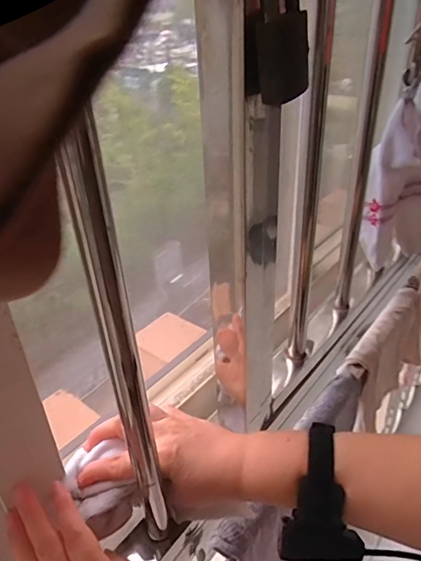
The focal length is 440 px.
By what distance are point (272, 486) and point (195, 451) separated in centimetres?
7.1

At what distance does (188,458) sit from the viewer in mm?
385

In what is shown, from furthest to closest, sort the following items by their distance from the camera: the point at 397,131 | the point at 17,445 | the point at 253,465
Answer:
the point at 397,131 → the point at 253,465 → the point at 17,445

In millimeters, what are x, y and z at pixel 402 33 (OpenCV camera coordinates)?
(235, -302, 523)

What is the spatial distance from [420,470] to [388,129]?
1.240 ft

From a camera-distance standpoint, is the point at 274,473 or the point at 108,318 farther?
the point at 274,473

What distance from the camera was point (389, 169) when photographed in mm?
550

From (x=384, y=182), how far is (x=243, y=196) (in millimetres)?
335

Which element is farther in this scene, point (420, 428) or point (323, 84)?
point (420, 428)

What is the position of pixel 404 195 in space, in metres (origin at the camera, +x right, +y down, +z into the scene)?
(0.270, -0.119, 0.604)

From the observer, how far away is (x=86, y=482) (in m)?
0.39

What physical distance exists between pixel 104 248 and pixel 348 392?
613mm

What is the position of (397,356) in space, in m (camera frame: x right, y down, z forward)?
(0.409, 0.165, 0.966)

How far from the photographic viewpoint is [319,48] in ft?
1.15

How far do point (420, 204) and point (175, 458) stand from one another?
48.4 centimetres

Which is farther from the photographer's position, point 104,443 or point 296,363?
point 296,363

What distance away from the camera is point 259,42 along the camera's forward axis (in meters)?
0.24

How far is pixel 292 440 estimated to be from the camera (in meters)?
0.39

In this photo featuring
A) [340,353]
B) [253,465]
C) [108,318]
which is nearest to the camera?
[108,318]

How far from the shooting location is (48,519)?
13.49 inches

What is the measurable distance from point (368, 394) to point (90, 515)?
0.59 metres

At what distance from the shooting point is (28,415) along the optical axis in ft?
1.10

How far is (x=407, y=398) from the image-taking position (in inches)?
62.26
